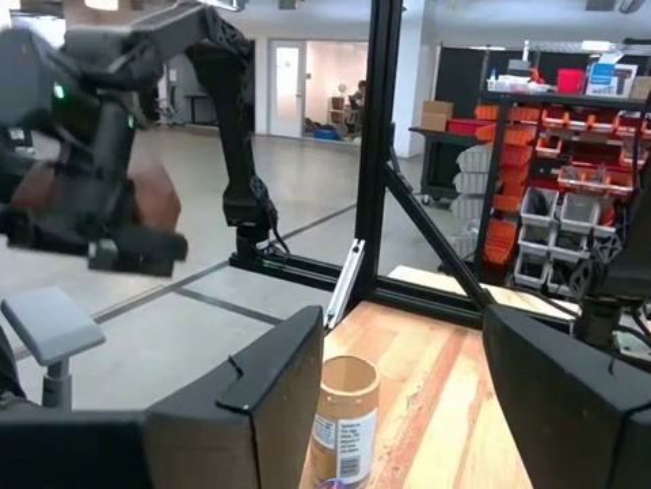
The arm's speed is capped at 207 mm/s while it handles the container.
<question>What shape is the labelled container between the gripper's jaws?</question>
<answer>cylindrical</answer>
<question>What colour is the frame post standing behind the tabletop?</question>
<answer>black</answer>
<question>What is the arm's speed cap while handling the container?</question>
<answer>207 mm/s</answer>
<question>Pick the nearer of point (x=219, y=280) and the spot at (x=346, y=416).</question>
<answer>the spot at (x=346, y=416)</answer>
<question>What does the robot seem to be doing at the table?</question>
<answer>reaching to grasp a container</answer>
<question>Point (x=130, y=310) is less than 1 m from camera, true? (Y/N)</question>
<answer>N</answer>
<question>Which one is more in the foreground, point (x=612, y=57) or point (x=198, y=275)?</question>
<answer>point (x=612, y=57)</answer>
